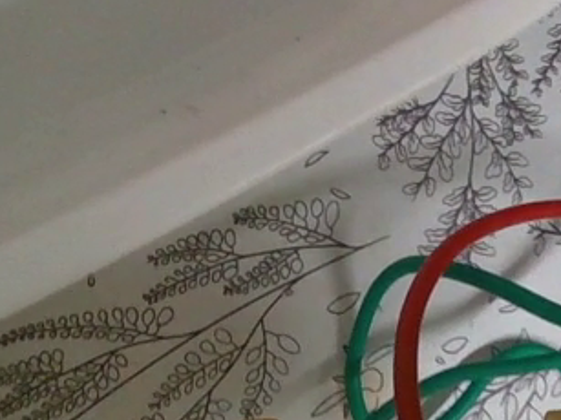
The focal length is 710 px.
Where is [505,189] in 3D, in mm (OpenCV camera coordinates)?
(45, -4, 137)

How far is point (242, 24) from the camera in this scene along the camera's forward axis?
0.13m

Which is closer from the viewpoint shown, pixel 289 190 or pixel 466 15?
pixel 466 15

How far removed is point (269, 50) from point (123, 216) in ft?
0.24

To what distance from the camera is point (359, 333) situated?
0.13 metres

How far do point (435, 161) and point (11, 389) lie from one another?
0.273 feet

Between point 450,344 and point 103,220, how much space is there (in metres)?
0.09

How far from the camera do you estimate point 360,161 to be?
0.437 feet

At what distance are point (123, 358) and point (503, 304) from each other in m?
0.07

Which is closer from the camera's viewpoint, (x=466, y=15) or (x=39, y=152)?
(x=466, y=15)

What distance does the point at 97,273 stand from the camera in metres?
0.13

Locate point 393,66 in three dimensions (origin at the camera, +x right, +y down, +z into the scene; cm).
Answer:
(1.1, -1.4, 6.6)

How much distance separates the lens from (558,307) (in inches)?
5.23

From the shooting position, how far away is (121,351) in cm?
12.7

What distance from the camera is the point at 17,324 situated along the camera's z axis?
125mm

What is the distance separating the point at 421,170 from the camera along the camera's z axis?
0.442 feet

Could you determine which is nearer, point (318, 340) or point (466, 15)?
point (466, 15)

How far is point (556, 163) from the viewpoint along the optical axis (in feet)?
0.45

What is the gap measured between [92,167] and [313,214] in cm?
3.8

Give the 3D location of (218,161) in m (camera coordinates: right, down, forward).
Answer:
(-0.005, -0.004, 0.064)
